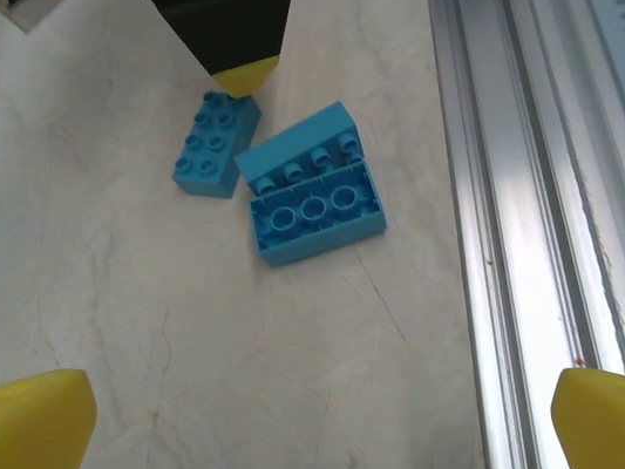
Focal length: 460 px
side shift to align with the blue brick at (327, 212): 0.4 cm right
the blue lego at (225, 122) offset from gripper (L/R): 5.5 cm left
TCP approach offset of the blue brick at (327, 212): 13.9 cm
distance camera to the blue lego at (225, 122): 26.7 cm
